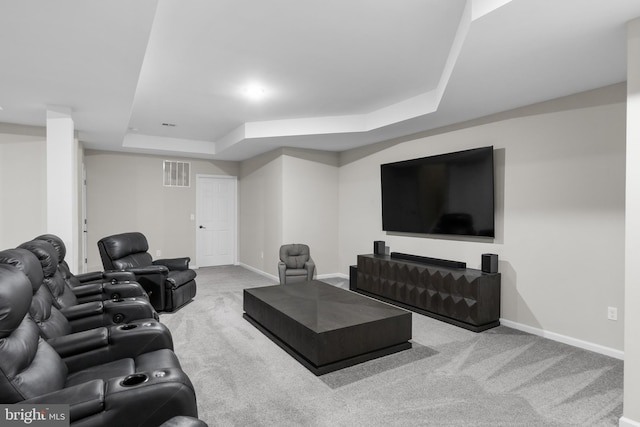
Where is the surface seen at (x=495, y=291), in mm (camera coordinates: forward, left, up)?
(4039, -2036, -905)

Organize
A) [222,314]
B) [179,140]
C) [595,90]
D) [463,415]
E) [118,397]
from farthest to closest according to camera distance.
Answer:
[179,140], [222,314], [595,90], [463,415], [118,397]

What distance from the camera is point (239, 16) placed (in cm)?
256

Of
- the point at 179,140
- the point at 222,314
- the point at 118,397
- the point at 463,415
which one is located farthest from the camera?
the point at 179,140

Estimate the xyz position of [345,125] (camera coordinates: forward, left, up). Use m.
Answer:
(5.34, -0.39, 1.35)

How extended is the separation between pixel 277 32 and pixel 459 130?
2929 millimetres

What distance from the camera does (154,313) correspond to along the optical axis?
303 cm

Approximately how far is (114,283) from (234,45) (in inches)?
106

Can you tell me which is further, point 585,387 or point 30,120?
point 30,120

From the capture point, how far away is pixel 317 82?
12.9 feet

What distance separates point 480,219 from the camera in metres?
4.32

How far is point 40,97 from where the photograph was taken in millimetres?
3654

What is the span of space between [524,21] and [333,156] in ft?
16.1

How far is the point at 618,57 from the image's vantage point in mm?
2646

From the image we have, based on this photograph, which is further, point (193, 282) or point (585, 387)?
point (193, 282)

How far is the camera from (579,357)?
3199 mm

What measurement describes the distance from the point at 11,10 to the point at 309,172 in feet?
16.0

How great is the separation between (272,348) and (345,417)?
1.27m

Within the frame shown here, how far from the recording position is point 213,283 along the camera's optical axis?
6.25m

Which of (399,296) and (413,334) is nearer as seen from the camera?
(413,334)

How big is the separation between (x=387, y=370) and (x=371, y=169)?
3908mm

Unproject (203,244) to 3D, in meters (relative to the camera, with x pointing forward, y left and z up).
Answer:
(7.97, 2.67, -0.71)

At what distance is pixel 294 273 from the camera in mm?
5895
